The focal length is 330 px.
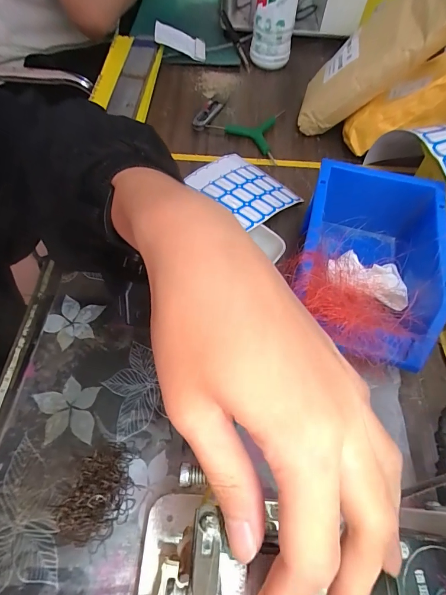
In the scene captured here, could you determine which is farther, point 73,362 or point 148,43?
point 148,43

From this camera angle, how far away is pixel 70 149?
217 mm

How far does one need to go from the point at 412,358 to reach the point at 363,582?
193 mm

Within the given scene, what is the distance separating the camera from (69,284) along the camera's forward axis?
1.135 feet

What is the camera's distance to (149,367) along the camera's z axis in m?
0.302

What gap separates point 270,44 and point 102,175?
0.505m

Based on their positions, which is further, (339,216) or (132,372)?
(339,216)

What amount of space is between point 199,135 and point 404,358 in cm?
39.8

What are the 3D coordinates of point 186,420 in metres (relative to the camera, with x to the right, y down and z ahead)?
(-0.013, 0.044, 0.119)

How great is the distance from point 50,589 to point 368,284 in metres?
0.339

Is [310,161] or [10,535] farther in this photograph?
[310,161]

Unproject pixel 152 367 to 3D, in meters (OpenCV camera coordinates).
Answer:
(-0.065, 0.064, 0.303)

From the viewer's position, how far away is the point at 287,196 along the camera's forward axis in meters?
0.401

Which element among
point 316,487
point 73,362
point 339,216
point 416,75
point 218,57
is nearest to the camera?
point 316,487

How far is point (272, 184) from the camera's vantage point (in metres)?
0.414

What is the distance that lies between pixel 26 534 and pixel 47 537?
0.015m

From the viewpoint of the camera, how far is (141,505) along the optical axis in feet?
0.817

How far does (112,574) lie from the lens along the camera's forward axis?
23.0 centimetres

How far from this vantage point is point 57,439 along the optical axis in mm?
269

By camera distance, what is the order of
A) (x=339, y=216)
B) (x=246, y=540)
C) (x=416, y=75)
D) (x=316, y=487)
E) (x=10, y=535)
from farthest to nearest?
(x=416, y=75) → (x=339, y=216) → (x=10, y=535) → (x=246, y=540) → (x=316, y=487)

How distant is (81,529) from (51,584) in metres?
0.035

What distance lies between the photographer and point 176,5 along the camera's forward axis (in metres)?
0.812

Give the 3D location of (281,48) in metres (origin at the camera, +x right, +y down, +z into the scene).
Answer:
(0.098, -0.417, 0.552)
